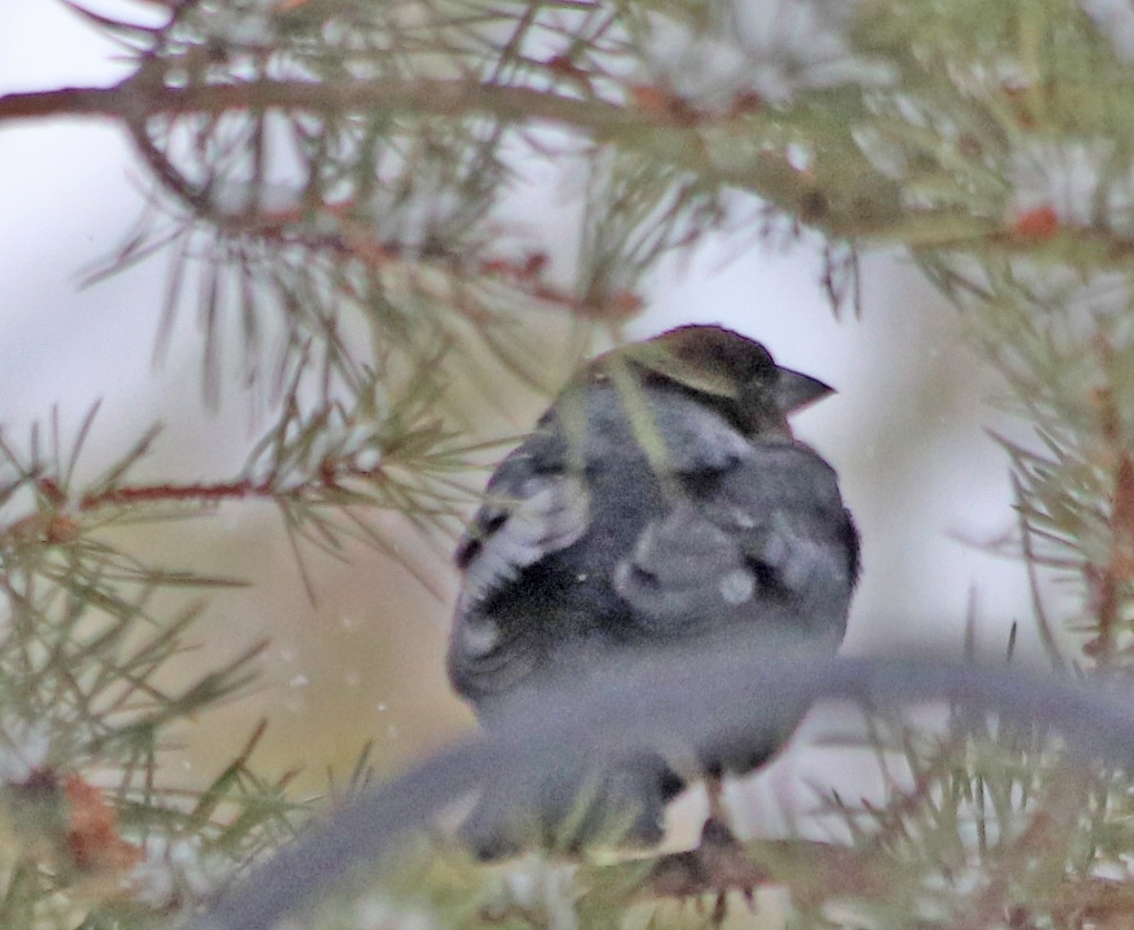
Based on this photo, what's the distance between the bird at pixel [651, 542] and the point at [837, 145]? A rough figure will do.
17 cm
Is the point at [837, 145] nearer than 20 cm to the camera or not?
nope
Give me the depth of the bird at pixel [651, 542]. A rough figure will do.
55 cm
